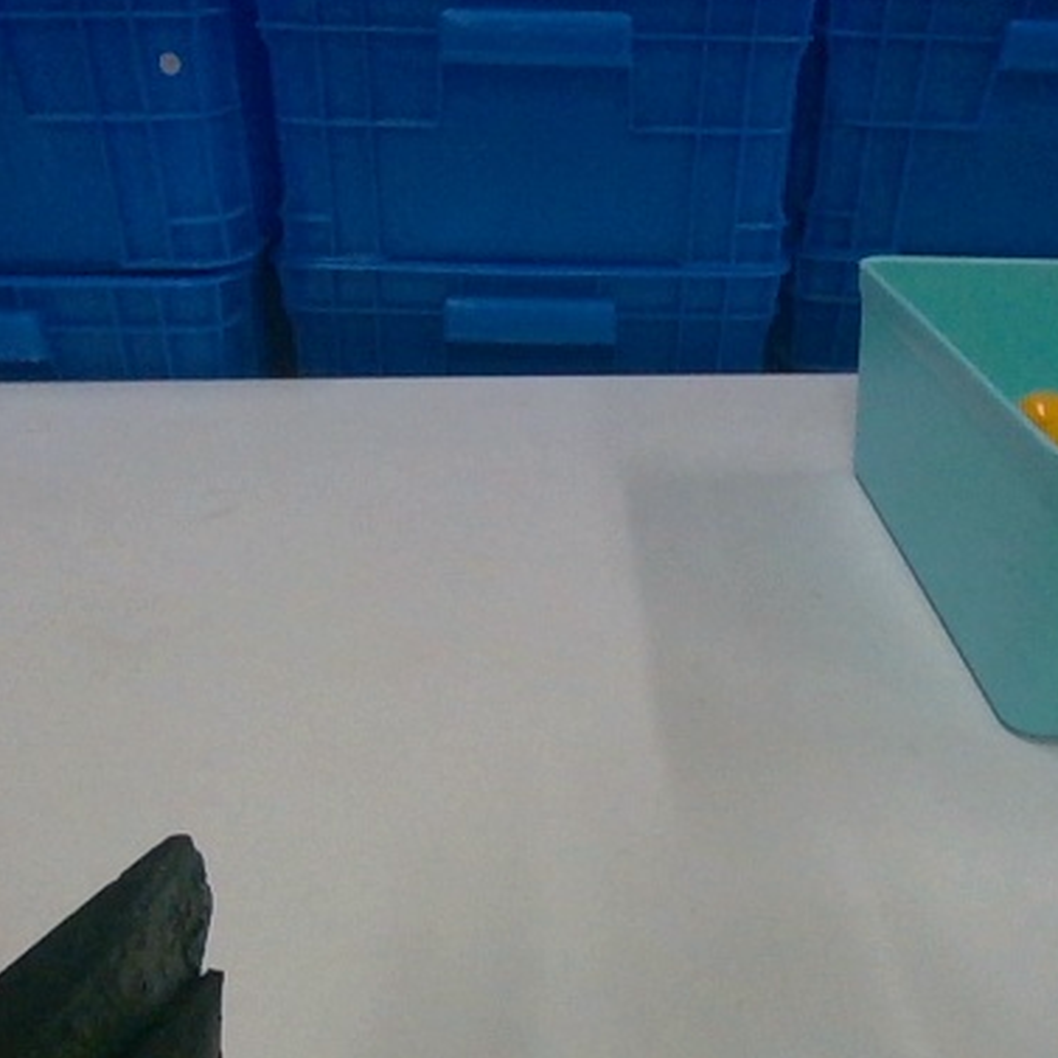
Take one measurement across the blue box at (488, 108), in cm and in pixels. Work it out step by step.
Real size ≈ 28.6 cm
Opposite edges: (276, 108), (792, 108)
Apparent size = 792 - 276 = 516 px
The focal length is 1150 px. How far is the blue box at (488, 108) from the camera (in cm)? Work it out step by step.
Distance = focal length × real size / apparent size = 1150 × 28.6 / 516 = 63.7 cm
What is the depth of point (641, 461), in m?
0.559
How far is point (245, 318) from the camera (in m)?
0.665
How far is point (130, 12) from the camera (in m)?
0.563
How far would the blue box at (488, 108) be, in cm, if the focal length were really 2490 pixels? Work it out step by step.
Distance = focal length × real size / apparent size = 2490 × 28.6 / 516 = 138.0 cm
